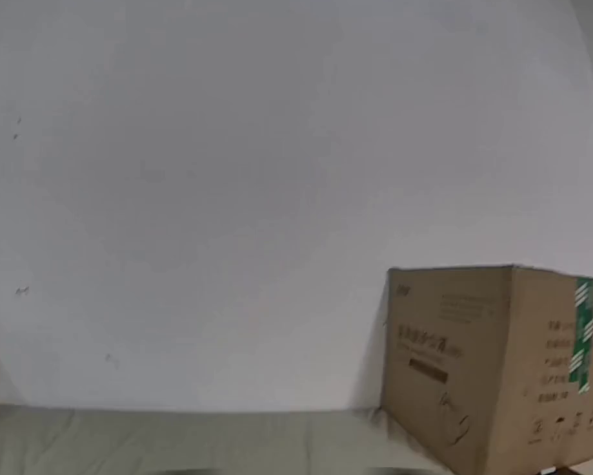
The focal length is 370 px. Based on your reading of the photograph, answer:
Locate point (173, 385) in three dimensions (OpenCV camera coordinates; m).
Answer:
(-0.398, 0.458, 1.055)

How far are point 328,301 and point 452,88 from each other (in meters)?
0.987

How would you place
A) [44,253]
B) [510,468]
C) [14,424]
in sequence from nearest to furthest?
[510,468]
[14,424]
[44,253]

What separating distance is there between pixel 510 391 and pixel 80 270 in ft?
4.039

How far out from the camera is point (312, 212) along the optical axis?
120.4 cm

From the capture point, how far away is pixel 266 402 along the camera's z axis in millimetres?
1106

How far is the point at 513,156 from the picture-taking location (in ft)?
4.466

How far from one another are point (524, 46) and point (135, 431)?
222.4 centimetres

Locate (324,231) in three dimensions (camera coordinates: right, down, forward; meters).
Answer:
(0.093, -0.020, 1.206)

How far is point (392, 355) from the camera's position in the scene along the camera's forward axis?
45.36 inches

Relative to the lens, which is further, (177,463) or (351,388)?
(351,388)

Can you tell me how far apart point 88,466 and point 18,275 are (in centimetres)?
71.4

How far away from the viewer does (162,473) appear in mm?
639

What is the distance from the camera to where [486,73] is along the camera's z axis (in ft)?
4.531

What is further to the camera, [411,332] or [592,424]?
[411,332]

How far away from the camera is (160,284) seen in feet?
3.576

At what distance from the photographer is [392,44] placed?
1321 millimetres

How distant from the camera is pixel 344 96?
1264mm

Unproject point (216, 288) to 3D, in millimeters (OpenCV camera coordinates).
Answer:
(-251, 155, 1122)

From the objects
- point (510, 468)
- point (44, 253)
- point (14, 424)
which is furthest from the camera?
point (44, 253)

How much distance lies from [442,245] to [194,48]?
3.694 ft

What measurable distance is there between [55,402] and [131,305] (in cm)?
44.3
